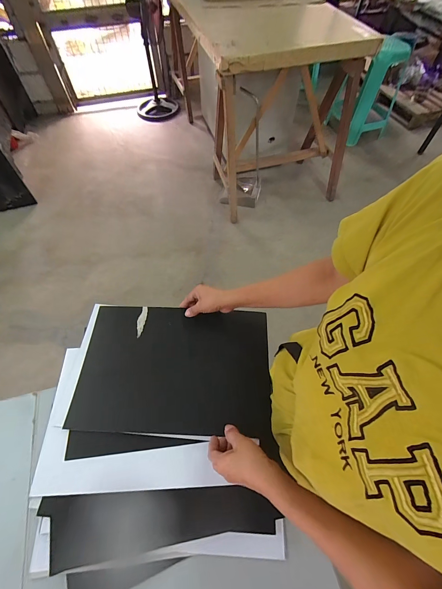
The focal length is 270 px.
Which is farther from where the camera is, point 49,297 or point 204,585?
point 49,297

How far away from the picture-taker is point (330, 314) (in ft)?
0.972

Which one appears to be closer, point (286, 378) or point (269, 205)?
point (286, 378)

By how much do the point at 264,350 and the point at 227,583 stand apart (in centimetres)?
39.6

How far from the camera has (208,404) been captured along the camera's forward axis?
55.7 centimetres

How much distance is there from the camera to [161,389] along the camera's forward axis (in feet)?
1.856

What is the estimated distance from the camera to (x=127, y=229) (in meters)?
1.798

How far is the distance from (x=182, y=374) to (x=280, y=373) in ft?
0.704

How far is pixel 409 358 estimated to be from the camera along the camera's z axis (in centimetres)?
22.3

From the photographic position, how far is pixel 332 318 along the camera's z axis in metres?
0.292

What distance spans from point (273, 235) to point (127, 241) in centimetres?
95.3

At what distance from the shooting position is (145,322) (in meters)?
0.602

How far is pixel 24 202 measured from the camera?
200.7cm

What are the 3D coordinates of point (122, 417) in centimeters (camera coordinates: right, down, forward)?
(-18.9, 23.4, 52.4)

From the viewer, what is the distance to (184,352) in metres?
0.598

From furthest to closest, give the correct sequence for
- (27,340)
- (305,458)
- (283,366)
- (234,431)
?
(27,340), (283,366), (234,431), (305,458)

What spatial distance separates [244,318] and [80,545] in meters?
0.471

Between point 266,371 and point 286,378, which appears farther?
point 266,371

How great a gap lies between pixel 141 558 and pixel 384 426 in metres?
0.441

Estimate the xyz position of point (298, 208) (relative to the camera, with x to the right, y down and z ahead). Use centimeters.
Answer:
(59.6, -65.8, 210.0)

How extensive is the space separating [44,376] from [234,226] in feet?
4.587

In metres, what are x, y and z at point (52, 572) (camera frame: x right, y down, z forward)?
(-0.251, 0.413, 0.408)

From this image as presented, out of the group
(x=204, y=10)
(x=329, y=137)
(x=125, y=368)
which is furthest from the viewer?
(x=329, y=137)
